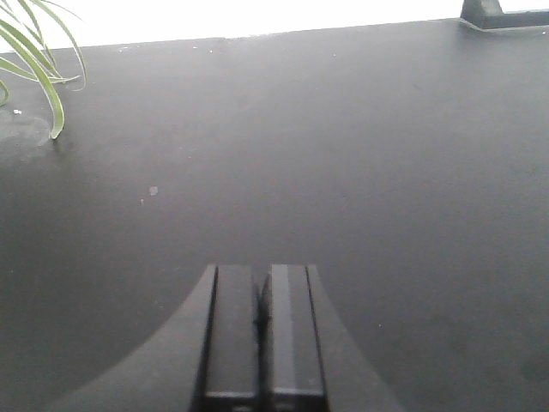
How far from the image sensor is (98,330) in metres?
0.268

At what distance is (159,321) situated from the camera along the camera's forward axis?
0.939ft

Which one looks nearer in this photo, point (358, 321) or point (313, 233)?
point (358, 321)

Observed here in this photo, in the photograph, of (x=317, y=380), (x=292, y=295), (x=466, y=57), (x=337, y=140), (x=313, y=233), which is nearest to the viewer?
(x=317, y=380)

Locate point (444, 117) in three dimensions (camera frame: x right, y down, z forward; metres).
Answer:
(0.199, -0.077, 0.470)

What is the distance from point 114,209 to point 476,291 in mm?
291

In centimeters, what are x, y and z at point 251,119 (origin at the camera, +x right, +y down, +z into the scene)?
(-1.5, -8.0, 50.4)

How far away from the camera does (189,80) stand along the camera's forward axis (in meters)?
0.626

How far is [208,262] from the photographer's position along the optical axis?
0.328 metres

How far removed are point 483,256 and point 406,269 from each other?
0.056 meters

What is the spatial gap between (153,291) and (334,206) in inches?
6.27

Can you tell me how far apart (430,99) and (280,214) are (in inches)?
10.85

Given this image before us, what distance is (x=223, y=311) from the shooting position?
3.79 inches

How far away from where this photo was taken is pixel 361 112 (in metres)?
0.496

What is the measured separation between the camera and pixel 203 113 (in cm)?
52.9

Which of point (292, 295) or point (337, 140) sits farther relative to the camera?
point (337, 140)

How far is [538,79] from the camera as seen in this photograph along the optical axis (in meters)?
0.536

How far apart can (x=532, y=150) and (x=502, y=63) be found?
0.777ft

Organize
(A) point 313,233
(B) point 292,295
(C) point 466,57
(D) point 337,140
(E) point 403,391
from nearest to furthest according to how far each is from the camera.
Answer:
(B) point 292,295
(E) point 403,391
(A) point 313,233
(D) point 337,140
(C) point 466,57

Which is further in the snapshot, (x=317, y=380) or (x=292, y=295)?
(x=292, y=295)

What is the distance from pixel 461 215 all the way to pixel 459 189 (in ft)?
0.121

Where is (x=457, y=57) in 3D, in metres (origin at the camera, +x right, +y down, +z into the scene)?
(0.278, -0.186, 0.615)

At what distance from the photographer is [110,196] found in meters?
0.392
